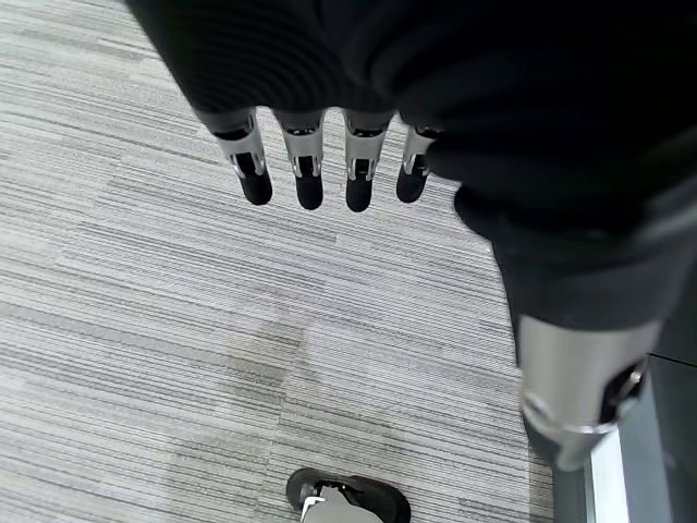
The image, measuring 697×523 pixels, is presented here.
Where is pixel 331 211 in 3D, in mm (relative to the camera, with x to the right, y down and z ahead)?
(-51, -145, 719)

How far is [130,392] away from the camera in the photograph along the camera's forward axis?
523 millimetres

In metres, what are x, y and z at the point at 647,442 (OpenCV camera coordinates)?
(0.389, 0.217, 0.453)

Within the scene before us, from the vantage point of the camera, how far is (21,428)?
482mm

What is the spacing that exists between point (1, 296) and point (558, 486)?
93.5 cm

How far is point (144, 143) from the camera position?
731 millimetres

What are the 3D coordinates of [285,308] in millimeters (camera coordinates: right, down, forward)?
(-126, 51, 614)

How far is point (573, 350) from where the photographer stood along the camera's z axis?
0.240 ft

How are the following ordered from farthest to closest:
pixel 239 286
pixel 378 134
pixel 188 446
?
1. pixel 239 286
2. pixel 188 446
3. pixel 378 134

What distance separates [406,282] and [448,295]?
3.39 inches

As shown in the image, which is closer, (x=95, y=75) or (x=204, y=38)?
(x=204, y=38)

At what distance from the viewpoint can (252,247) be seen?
657 mm

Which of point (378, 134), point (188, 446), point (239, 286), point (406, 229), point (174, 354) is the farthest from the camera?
point (406, 229)

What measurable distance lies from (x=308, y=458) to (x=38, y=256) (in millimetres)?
578

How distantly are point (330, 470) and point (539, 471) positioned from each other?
0.343 meters

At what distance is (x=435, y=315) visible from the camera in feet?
2.137

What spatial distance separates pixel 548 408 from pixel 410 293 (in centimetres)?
57.7

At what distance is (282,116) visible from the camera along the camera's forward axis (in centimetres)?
9.9

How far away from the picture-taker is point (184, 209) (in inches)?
26.52

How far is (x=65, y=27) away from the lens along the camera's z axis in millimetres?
868

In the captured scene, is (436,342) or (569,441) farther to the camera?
(436,342)

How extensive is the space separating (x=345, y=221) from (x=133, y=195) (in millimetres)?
420

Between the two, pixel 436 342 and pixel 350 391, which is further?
pixel 436 342
